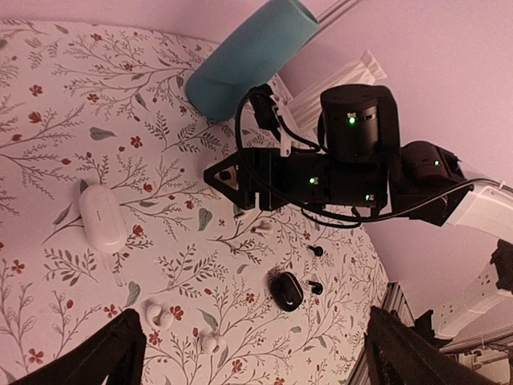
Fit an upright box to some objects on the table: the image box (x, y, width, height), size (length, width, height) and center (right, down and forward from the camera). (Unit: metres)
- black computer mouse: [270, 272, 34, 40]; [0.052, 0.033, 0.024]; [0.039, 0.136, 0.354] m

